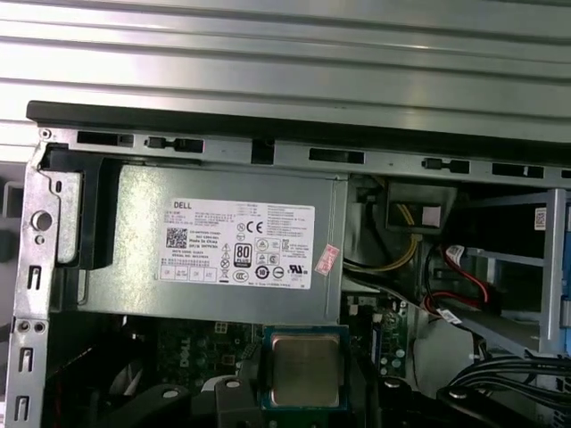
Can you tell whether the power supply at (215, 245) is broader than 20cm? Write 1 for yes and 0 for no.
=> 0
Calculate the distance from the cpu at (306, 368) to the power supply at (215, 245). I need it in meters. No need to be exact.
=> 0.07m
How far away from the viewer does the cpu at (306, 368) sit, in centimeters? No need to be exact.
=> 15cm
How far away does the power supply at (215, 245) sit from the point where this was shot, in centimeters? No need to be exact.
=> 18cm
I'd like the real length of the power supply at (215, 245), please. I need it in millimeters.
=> 110mm
